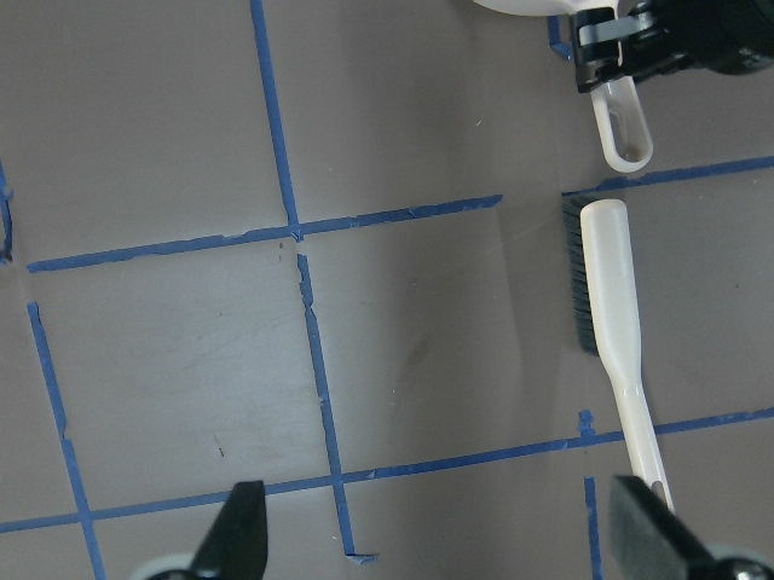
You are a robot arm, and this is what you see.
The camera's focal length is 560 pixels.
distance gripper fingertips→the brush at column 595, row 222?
Approximately 351 millimeters.
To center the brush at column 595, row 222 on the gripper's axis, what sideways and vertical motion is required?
Right 151 millimeters; up 80 millimeters.
